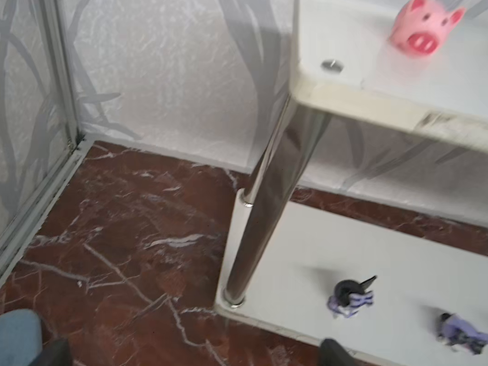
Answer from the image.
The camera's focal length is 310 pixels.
Compare the depth of the black-and-purple figurine at pixel (351, 297) and the tiny pink plastic pig at pixel (424, 24). Which is farther? Answer in JSON. Answer: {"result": "black-and-purple figurine"}
To pick up the tiny pink plastic pig at pixel (424, 24), how wide is it across? Answer in cm. Answer in JSON. Answer: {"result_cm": 3.4}
